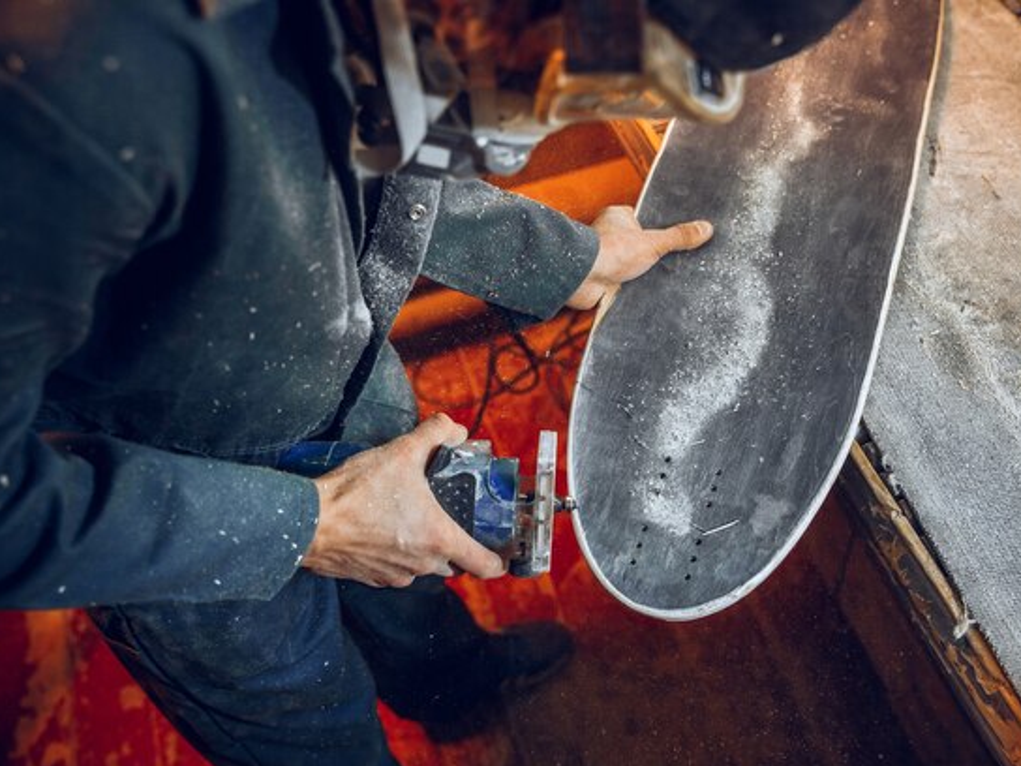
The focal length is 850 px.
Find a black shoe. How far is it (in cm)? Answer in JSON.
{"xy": [507, 676], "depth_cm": 115.8}
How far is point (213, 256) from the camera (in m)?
0.536
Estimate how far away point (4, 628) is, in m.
1.234
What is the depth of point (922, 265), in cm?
101.7
